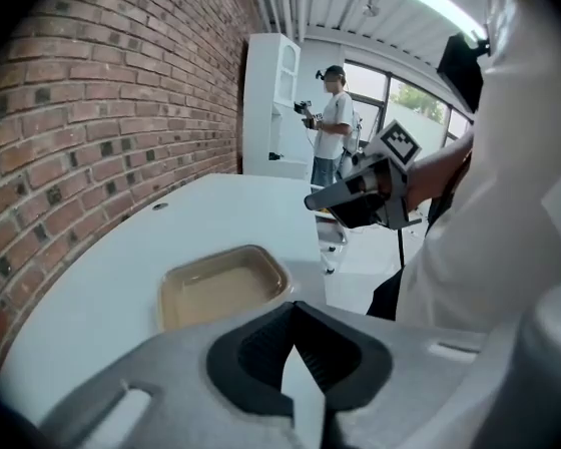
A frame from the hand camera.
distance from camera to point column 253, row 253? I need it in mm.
Its depth is about 246 mm.

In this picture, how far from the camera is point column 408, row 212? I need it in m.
0.194 m from the camera.

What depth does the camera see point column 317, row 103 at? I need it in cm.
It's about 196.4 cm away.

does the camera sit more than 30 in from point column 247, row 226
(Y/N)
N

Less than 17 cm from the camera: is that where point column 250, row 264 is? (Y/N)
N

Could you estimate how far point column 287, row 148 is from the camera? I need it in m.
Roughly 2.191 m.

